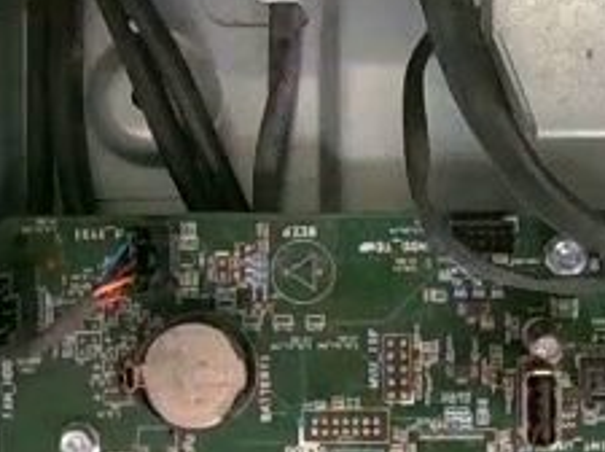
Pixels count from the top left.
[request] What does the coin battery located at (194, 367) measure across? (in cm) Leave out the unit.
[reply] 2.1
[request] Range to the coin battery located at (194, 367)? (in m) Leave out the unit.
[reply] 0.200
